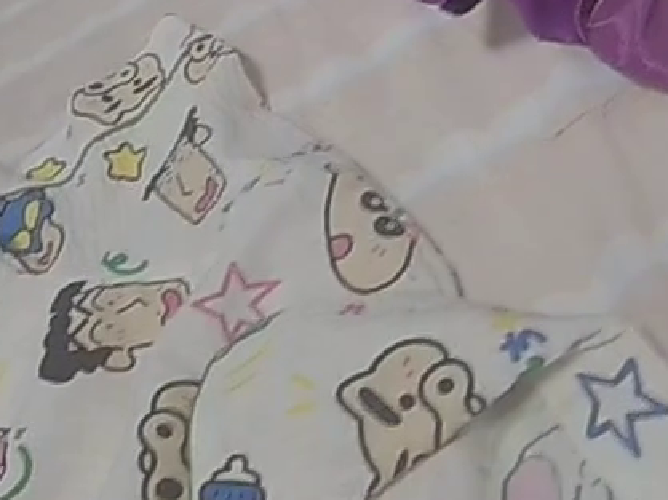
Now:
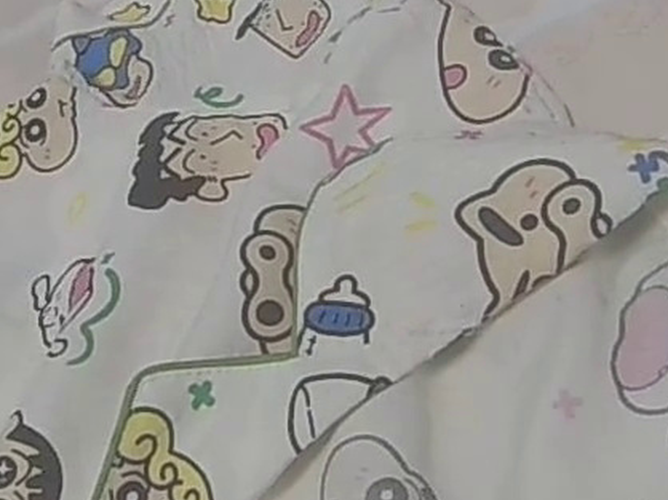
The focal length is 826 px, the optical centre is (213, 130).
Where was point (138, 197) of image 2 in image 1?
[48, 369]
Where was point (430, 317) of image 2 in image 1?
[316, 495]
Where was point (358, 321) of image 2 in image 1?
[250, 499]
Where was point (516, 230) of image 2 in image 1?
[394, 410]
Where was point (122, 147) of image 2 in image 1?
[34, 317]
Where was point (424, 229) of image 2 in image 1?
[306, 410]
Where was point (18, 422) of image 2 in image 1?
out of view
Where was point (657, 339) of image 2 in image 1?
out of view
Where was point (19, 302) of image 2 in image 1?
out of view
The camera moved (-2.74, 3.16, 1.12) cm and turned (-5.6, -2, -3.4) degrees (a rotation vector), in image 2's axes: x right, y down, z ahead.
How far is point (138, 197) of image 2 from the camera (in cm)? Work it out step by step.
Match in image 1: (48, 369)
Lens distortion: too large to triangulate
Depth: about 29.6 cm
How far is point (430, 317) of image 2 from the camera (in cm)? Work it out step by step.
Match in image 1: (316, 495)
Lens distortion: too large to triangulate
Depth: about 21.7 cm
